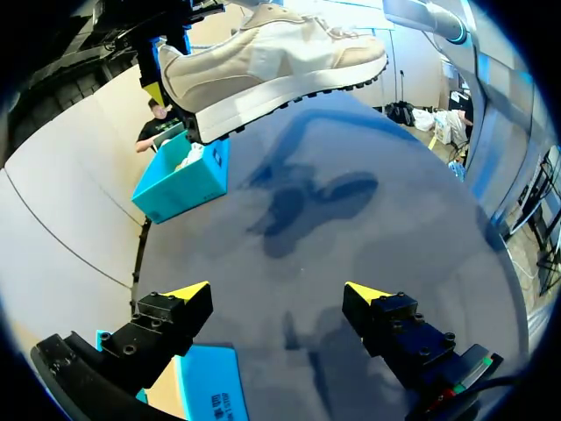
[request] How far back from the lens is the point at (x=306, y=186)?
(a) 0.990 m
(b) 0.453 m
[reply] (b)
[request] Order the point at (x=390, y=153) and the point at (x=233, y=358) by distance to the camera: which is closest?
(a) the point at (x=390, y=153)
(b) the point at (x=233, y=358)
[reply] (b)
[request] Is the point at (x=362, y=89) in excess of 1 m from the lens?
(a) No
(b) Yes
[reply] (b)
